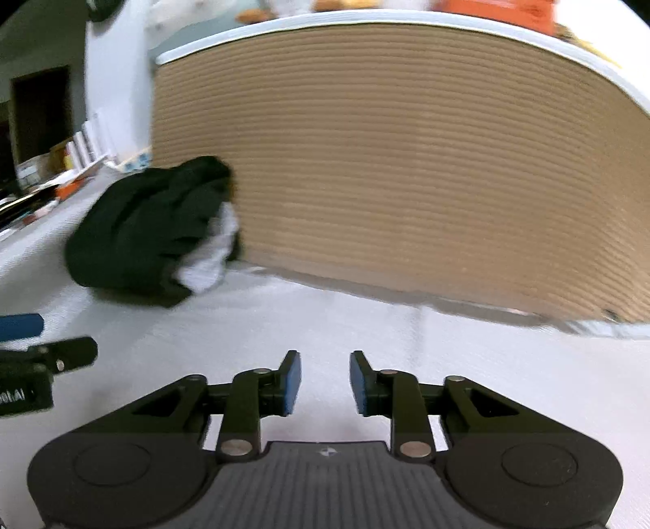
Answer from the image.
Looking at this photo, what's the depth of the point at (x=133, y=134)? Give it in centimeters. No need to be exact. I'd say 52 centimeters.
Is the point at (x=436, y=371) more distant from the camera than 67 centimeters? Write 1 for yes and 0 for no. 0
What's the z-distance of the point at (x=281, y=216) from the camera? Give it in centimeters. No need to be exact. I'd say 45 centimeters.
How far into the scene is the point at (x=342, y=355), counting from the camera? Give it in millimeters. The camera is 323 millimeters from the point at (x=342, y=355).
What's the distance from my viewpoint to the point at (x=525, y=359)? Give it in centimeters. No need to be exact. It's 29 centimeters away.
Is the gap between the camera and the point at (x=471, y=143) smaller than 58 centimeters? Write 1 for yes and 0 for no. 1
